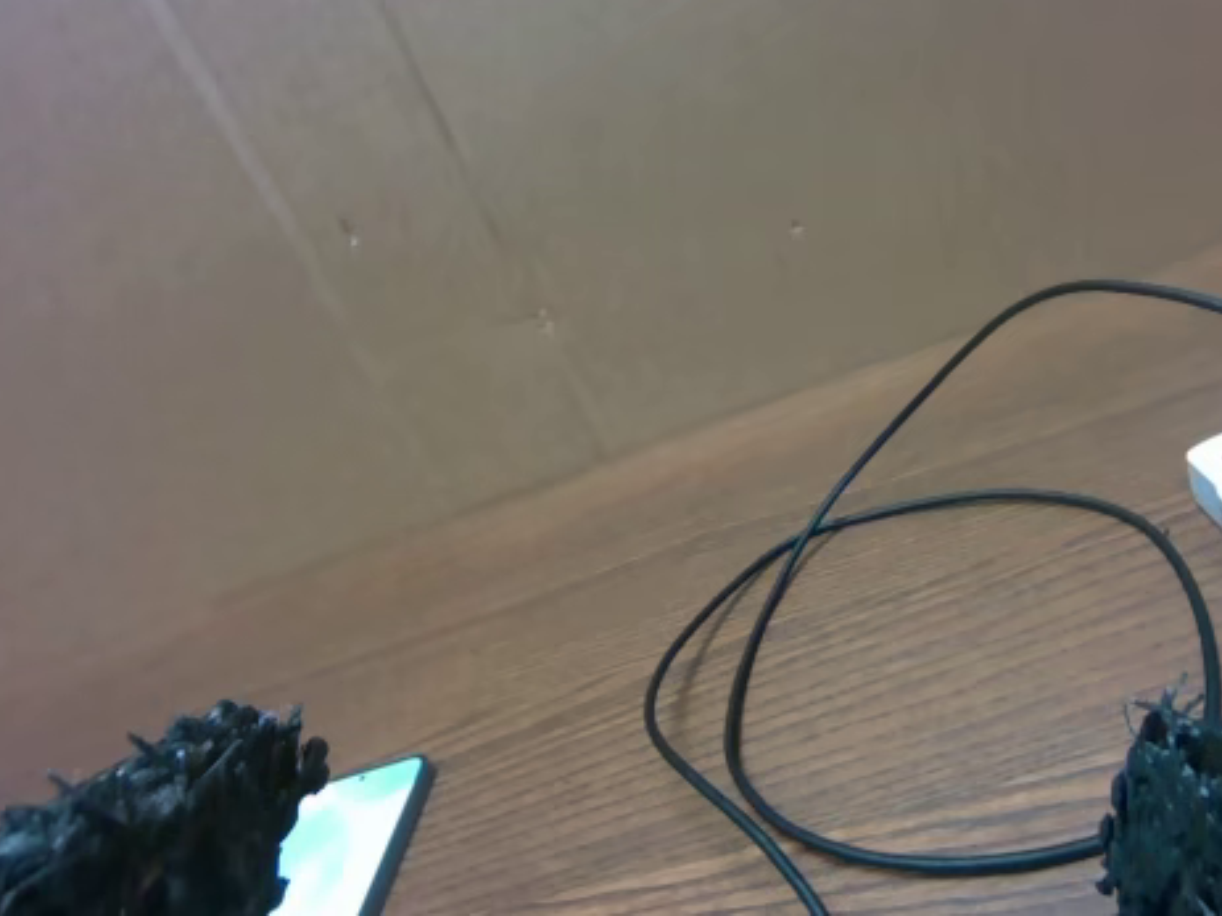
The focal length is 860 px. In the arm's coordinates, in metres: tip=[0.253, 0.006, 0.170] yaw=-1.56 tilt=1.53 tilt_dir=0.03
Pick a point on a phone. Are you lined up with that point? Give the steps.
Phone: at (344, 846)
Where the gripper would land if it went straight down: below the picture
Offset right in the picture ≈ -0.254 m
Offset up in the picture ≈ 0.186 m
Picture right, in the arm's axes = (cos(yaw), sin(yaw)) = (cos(-1.56), sin(-1.56)) = (0.011, -1.000)
Picture up, in the arm's axes = (-sin(yaw), cos(yaw)) = (1.000, 0.011)
Move = offset right × picture right + offset up × picture up = -0.254 × (0.011, -1.000) + 0.186 × (1.000, 0.011) = (0.183, 0.256) m
New position = tip + move = (0.253, 0.006) + (0.183, 0.256) = (0.436, 0.262) m
Length of the move = √(0.183² + 0.256²) = 0.315 m
Lined up (within 0.02 m)? 0.315 ≥ 0.02, so no
